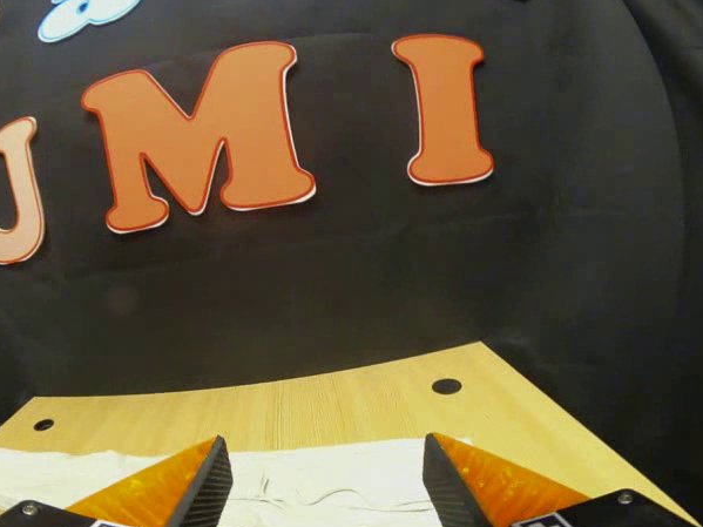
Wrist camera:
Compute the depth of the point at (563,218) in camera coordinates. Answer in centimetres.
70.2 cm
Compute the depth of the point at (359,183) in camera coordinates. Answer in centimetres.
61.0 cm
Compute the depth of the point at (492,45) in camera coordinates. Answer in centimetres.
57.5 cm
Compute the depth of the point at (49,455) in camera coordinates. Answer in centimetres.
40.4 cm
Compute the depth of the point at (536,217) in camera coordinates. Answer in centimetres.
70.7 cm
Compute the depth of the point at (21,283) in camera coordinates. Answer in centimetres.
51.4 cm
